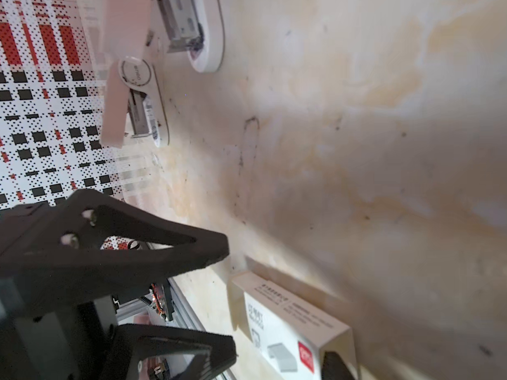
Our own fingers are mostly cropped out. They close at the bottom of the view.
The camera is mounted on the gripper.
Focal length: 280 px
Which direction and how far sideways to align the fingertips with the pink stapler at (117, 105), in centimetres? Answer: left 10.8
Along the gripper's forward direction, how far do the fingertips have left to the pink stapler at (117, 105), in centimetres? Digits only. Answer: 16.5
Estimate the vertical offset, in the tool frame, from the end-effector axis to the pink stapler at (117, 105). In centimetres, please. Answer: up 6.2
